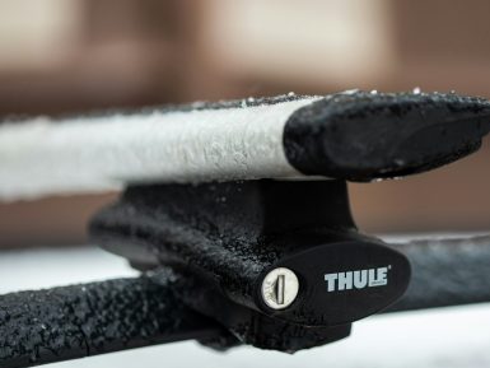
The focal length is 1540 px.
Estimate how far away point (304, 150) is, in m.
0.650
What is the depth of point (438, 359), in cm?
92.4
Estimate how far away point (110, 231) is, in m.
0.867
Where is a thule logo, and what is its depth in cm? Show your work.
Location: (357, 279)
Endpoints: (327, 283), (387, 275)
Size in the image = √((387 − 327)² + (283 − 275)²) = 61 px
Physical size ≈ 2.8 cm
Distance from the camera = focal length × physical size ÷ size in the image = 1540 × 2.8 ÷ 61 = 70.7 cm
